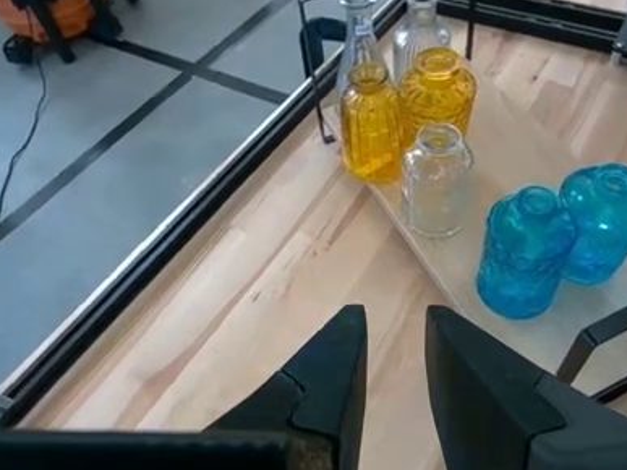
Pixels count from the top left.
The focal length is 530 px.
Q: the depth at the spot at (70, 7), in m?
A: 2.351
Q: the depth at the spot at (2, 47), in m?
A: 2.595
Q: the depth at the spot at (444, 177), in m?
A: 0.419
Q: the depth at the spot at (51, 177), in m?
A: 1.978
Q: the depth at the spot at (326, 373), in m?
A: 0.073
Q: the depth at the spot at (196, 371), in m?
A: 0.474
